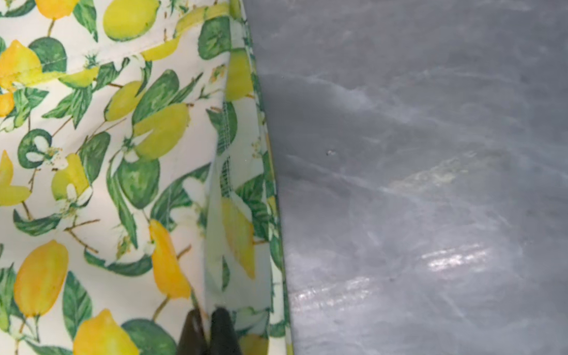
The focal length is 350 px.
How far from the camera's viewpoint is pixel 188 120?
0.359 ft

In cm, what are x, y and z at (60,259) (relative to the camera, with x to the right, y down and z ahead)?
(-7.6, 2.6, 10.9)

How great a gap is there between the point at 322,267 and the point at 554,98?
0.100 meters

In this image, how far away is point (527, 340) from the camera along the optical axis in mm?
159

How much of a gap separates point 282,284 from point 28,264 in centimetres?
9.9

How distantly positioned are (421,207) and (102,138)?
12.7 cm

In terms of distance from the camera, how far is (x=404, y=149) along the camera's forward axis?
0.487ft

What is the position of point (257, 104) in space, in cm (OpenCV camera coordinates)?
(-1.1, -2.8, 13.9)

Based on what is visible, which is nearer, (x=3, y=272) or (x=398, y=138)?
(x=3, y=272)

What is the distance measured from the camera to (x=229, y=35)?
12.3cm

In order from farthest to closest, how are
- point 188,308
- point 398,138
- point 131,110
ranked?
point 398,138 → point 131,110 → point 188,308

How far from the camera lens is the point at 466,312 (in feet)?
0.521

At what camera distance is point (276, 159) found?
15.3 centimetres

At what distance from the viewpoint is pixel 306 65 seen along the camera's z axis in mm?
145

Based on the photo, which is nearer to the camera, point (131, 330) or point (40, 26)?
point (131, 330)

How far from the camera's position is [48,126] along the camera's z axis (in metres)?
0.139

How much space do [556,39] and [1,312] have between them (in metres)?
0.209

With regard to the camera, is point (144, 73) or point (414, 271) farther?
point (414, 271)

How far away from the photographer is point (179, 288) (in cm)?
10.2

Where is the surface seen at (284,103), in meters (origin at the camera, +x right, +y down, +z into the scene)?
(-0.001, -0.030, 0.148)

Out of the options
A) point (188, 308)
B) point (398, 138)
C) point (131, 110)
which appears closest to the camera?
point (188, 308)

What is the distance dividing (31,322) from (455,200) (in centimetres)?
15.6

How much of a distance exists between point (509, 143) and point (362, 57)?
0.192ft
